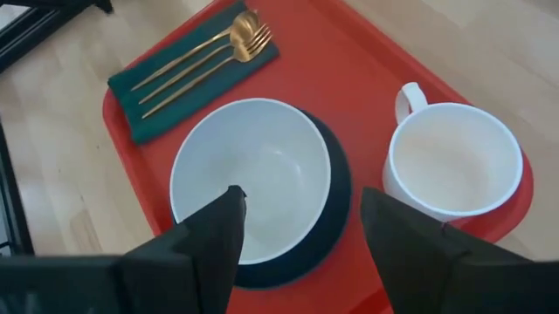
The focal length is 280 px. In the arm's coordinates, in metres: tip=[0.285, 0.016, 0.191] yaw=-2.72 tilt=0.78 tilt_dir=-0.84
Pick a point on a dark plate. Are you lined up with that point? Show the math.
Dark plate: pixel (336, 209)
Spot straight below the gripper: (345, 242)
Offset right in the picture: about -0.002 m
Offset up in the picture: about 0.026 m
Picture right, in the arm's axes = (cos(yaw), sin(yaw)) = (cos(-2.72), sin(-2.72)) = (-0.912, -0.409)
Picture up, in the arm's axes = (-sin(yaw), cos(yaw)) = (0.409, -0.912)
Move = offset right * picture right + offset up * picture up = -0.002 * (-0.912, -0.409) + 0.026 * (0.409, -0.912) = (0.012, -0.023) m
New position = tip + move = (0.285, 0.016) + (0.012, -0.023) = (0.297, -0.007) m
Length of the move = sqrt(0.012^2 + (-0.023)^2) = 0.026 m
Lined up (within 0.02 m)? 0.026 >= 0.02, so no
